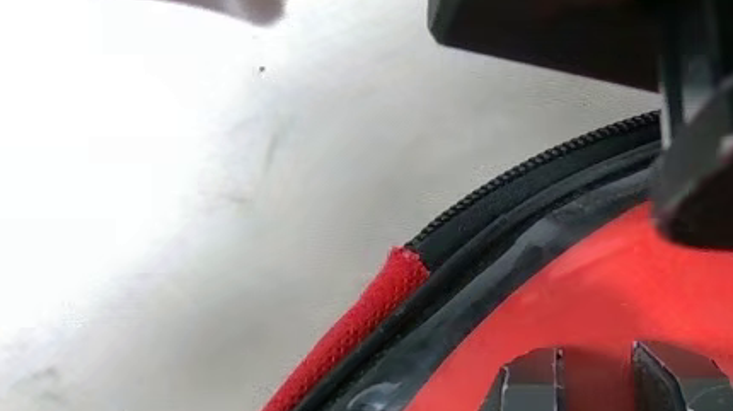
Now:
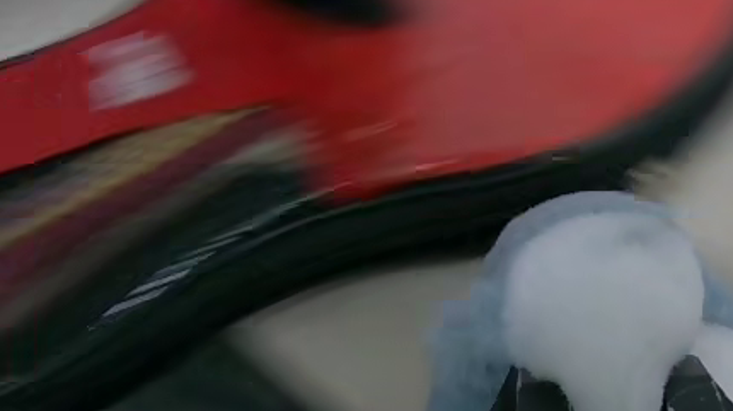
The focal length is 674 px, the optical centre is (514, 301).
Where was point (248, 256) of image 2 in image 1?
out of view
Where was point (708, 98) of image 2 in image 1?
out of view
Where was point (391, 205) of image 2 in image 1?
out of view
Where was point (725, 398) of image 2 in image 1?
on the gripper
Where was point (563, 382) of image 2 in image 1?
moved
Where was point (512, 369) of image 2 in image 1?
on the gripper
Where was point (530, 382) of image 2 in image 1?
on the gripper
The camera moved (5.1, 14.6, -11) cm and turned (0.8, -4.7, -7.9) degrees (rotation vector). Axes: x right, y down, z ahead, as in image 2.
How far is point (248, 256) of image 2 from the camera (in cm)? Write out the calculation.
In image 1: out of view, so can't triangulate
Depth: about 17.8 cm
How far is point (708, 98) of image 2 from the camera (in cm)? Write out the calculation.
In image 1: out of view, so can't triangulate
Depth: about 18.0 cm
